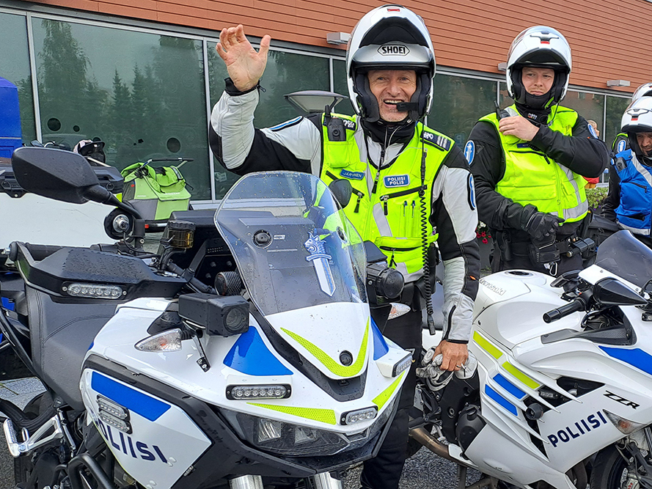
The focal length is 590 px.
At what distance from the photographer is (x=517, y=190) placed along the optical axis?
10.4 feet

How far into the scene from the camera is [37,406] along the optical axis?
7.68 feet

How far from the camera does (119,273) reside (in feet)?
5.50

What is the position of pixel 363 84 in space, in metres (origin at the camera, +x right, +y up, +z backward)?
(0.14, 0.61, -2.27)

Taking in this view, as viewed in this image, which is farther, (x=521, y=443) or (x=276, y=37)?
(x=276, y=37)

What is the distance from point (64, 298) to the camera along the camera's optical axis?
62.4 inches

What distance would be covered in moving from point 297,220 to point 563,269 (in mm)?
2186

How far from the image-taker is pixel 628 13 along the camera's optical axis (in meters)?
13.8

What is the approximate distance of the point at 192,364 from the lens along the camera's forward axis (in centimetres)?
138

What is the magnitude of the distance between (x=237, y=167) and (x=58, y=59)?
16.9 feet

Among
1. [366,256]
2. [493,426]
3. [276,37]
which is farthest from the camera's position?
[276,37]

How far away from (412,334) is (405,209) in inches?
19.8

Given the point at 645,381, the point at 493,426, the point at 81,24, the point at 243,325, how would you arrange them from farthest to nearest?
1. the point at 81,24
2. the point at 493,426
3. the point at 645,381
4. the point at 243,325

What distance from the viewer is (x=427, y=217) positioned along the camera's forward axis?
7.28 ft

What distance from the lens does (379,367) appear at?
4.73ft

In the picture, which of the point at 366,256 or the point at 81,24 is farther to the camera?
the point at 81,24

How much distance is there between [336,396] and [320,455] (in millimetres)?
159

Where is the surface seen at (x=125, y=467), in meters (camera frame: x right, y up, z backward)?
(-0.50, -0.56, -1.47)

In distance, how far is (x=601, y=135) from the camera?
45.8ft

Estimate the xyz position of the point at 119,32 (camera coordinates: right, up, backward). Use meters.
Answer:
(-2.33, 2.40, -6.66)

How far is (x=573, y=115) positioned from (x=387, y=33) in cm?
165

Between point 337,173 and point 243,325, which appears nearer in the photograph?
point 243,325

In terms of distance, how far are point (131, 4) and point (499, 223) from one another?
5.37 meters
